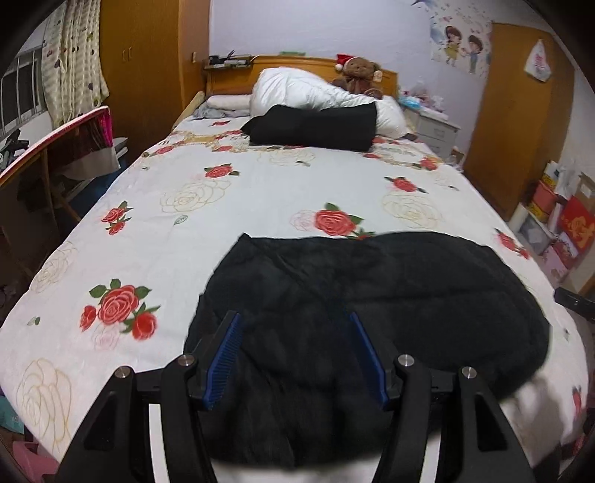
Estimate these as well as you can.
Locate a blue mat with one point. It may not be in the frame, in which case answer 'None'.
None

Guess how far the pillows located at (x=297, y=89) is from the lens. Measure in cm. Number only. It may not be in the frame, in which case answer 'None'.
94.7

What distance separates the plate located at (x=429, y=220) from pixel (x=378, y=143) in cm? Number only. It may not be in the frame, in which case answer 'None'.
None

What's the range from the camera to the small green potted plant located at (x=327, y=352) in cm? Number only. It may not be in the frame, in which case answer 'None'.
None

